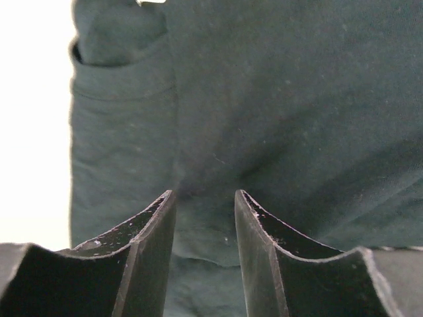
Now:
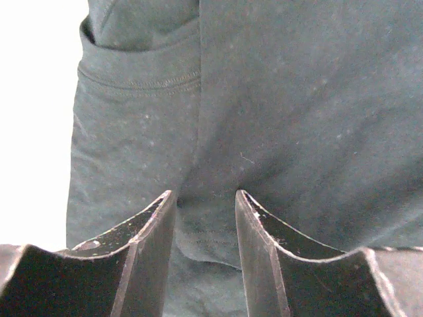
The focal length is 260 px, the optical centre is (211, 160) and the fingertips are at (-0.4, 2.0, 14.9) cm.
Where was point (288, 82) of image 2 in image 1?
[255, 85]
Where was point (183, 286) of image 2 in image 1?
[172, 283]
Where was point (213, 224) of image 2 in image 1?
[196, 223]
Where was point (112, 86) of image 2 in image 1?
[100, 99]
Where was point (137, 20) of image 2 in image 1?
[117, 38]
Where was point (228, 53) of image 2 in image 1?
[198, 62]
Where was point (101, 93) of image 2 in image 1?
[91, 107]
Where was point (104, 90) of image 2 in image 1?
[94, 104]
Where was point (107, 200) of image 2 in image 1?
[103, 204]
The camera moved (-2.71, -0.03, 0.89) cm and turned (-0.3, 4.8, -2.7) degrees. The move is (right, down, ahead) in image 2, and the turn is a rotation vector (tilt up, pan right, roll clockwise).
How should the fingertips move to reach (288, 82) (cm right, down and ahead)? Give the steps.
Same point in image 1: (255, 85)
Lens distortion: small
Corrected for the turn = (255, 85) rotated by (0.3, -4.8, 2.7) degrees = (236, 86)
Parallax in x = 236 - 288 = -52 px
Pixels from centre = 236 - 211 = 25 px
Depth = (focal length × move right - pixels from centre × move ahead) / parallax = (260 × (-2.71) - 25 × 0.89) / (-52) = (-704.6 - 22.25) / (-52) = -726.85 / (-52) = 14.0 cm
Right of the camera = (x - centre x) × depth / focal length = (288 - 211) × 14.0 / 260 = 4.1 cm
Down from the camera = (y - centre y) × depth / focal length = (82 - 160) × 14.0 / 260 = -4.2 cm
Offset = (right, down, depth) - fingertips = (4.1, -4.2, 14.0) - (-0.4, 2.0, 14.9) = (4.5, -6.2, -0.9) cm
Between the fingers? no
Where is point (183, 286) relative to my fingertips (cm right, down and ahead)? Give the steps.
Same point in image 1: (172, 283)
Lens distortion: small
Corrected for the turn = (172, 283) rotated by (0.3, -4.8, 2.7) degrees = (144, 281)
Parallax in x = 144 - 183 = -39 px
Pixels from centre = 144 - 211 = -67 px
Depth = (focal length × move right - pixels from centre × move ahead) / parallax = (260 × (-2.71) - (-67) × 0.89) / (-39) = (-704.6 - (-59.63)) / (-39) = -644.97 / (-39) = 16.5 cm
Right of the camera = (x - centre x) × depth / focal length = (183 - 211) × 16.5 / 260 = -1.8 cm
Down from the camera = (y - centre y) × depth / focal length = (286 - 160) × 16.5 / 260 = 8.0 cm
Offset = (right, down, depth) - fingertips = (-1.8, 8.0, 16.5) - (-0.4, 2.0, 14.9) = (-1.4, 6.0, 1.6) cm
Between the fingers? no
